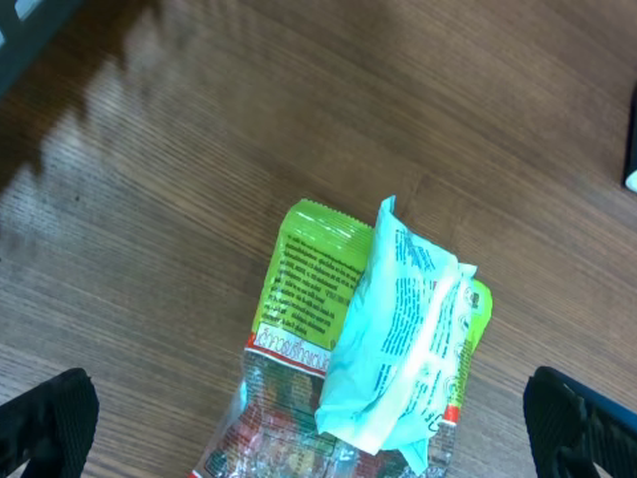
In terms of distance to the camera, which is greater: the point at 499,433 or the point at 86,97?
The point at 499,433
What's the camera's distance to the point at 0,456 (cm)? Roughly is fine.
7 cm
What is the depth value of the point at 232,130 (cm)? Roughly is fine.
25 cm
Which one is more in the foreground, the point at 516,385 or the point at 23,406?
The point at 23,406
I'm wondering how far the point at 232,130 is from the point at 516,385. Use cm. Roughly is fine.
24 cm
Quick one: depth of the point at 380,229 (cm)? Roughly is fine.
22 cm
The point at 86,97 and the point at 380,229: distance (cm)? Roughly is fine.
17 cm
